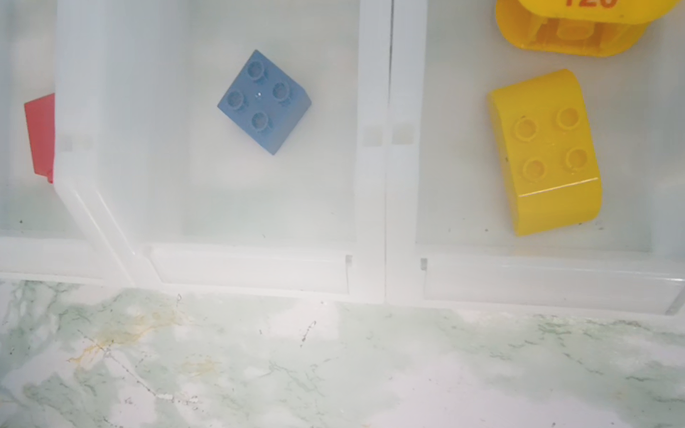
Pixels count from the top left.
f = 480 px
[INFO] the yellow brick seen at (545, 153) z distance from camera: 21.4 centimetres.
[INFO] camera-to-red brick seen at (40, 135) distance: 25.4 centimetres.
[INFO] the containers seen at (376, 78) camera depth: 16.8 centimetres.
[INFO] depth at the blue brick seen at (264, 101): 23.3 centimetres.
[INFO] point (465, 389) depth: 23.0 centimetres.
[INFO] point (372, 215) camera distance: 17.2 centimetres.
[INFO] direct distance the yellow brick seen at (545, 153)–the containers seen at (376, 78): 8.7 centimetres.
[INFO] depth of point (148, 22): 21.7 centimetres.
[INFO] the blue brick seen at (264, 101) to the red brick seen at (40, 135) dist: 13.2 centimetres.
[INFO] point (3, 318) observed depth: 26.9 centimetres.
